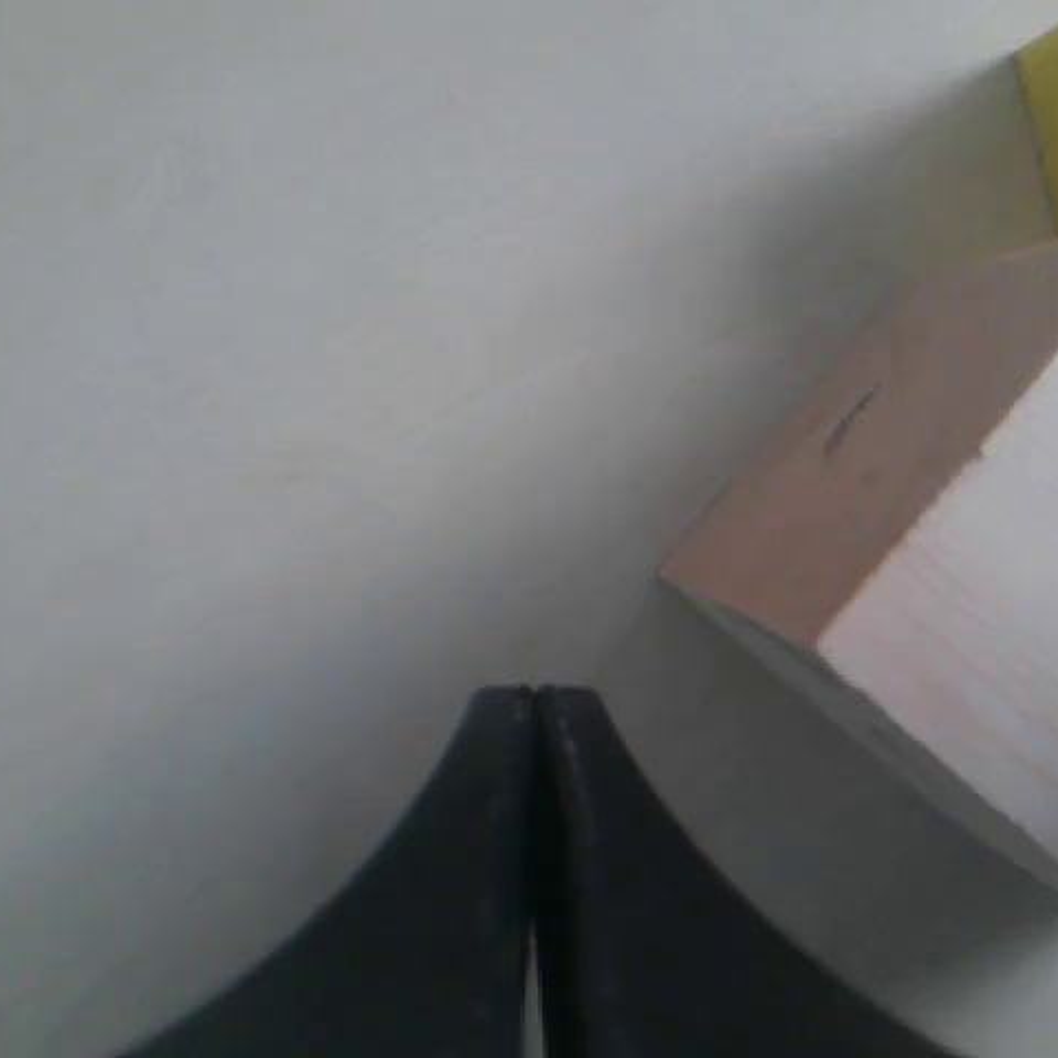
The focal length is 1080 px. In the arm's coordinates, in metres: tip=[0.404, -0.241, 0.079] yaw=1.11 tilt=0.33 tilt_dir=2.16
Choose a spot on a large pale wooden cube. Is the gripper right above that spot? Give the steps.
Large pale wooden cube: pixel (981, 549)
Where the gripper would land: (459, 605)
Error right in the image ≈ 0.062 m
Error up in the image ≈ 0.020 m
Image right, in the arm's axes = (cos(yaw), sin(yaw)) = (cos(1.11), sin(1.11)) = (0.445, 0.896)
Image up, in the arm's axes = (-sin(yaw), cos(yaw)) = (-0.896, 0.445)
Move = error right · image right + error up · image up = 0.062 · (0.445, 0.896) + 0.020 · (-0.896, 0.445) = (0.010, 0.064) m
Goal = tip + move = (0.404, -0.241) + (0.010, 0.064) = (0.414, -0.177) m
Distance to move = √(0.010² + 0.064²) = 0.065 m
Lined up (within 0.02 m)? 0.065 ≥ 0.02, so no
